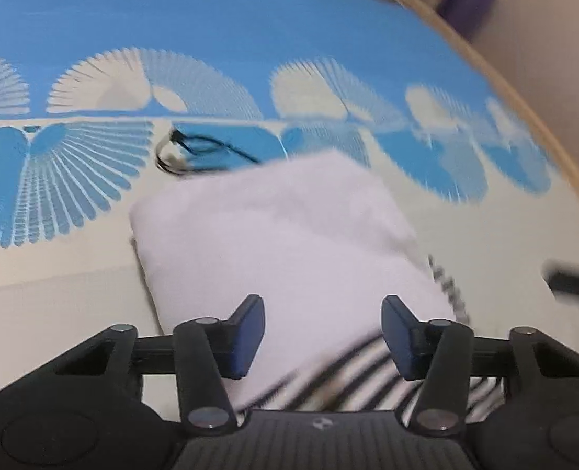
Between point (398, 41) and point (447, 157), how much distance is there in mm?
457

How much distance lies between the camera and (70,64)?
1.393 ft

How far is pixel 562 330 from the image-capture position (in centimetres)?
50.0

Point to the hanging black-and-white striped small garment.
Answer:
(349,381)

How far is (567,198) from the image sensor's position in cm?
80.0

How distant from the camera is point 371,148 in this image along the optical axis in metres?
0.561

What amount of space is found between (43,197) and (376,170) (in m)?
0.421

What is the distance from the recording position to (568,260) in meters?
0.630

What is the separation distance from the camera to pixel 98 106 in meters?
0.402

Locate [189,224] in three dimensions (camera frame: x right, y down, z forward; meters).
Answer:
(-0.075, -0.008, 0.284)

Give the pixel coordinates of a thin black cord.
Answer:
(201, 153)

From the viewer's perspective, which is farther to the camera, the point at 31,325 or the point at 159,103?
the point at 159,103

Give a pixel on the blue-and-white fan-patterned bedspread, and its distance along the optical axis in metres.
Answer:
(232, 33), 0.612 metres

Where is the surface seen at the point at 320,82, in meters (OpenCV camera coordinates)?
(0.049, -0.254, 0.617)

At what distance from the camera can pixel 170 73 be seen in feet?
1.594

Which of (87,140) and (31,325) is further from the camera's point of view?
(87,140)

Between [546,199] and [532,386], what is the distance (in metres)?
0.857

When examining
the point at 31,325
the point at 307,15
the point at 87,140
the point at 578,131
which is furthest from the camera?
the point at 578,131

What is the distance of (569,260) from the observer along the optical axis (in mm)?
632
